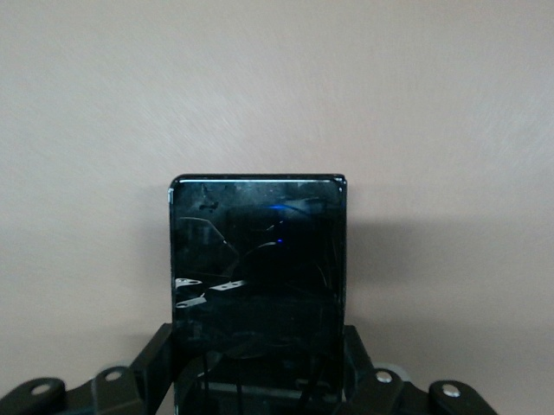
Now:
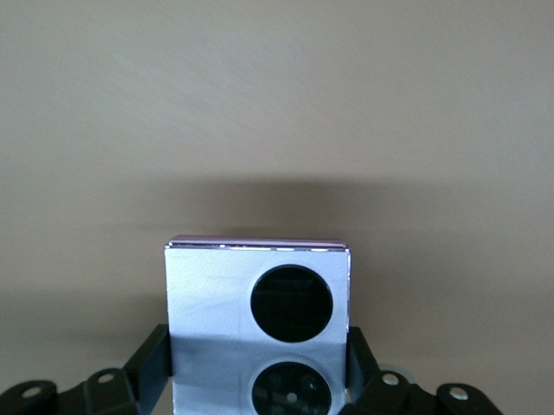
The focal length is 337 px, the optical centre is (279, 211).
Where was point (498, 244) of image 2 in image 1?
[386, 220]
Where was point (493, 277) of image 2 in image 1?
[388, 267]
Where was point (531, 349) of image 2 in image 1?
[458, 368]
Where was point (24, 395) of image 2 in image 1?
on the gripper
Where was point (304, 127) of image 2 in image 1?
[106, 78]
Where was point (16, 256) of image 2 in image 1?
out of view
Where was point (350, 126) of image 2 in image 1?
[165, 74]
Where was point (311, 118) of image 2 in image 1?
[114, 66]
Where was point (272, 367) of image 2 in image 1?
out of view
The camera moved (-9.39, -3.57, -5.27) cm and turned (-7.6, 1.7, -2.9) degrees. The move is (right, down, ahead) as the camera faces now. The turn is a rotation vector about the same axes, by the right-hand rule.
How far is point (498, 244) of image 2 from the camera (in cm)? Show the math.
Match in image 1: (386, 220)
Lens distortion: small
Corrected for the turn = (386, 220) rotated by (7.6, -1.7, 2.9) degrees = (376, 180)
Parallax in x = 376 − 498 = -122 px
Pixels from centre = 376 − 279 = 97 px
Depth = (focal length × move right − pixels from centre × move ahead) ÷ parallax = (337 × (-9.39) − 97 × (-5.27)) ÷ (-122) = (-3164.43 − (-511.19)) ÷ (-122) = -2653.24 ÷ (-122) = 21.7 cm
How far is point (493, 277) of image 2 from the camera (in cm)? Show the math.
Match in image 1: (388, 267)
Lens distortion: small
Corrected for the turn = (388, 267) rotated by (7.6, -1.7, 2.9) degrees = (374, 227)
Parallax in x = 374 − 493 = -119 px
Pixels from centre = 374 − 279 = 95 px
Depth = (focal length × move right − pixels from centre × move ahead) ÷ parallax = (337 × (-9.39) − 95 × (-5.27)) ÷ (-119) = (-3164.43 − (-500.65)) ÷ (-119) = -2663.78 ÷ (-119) = 22.4 cm
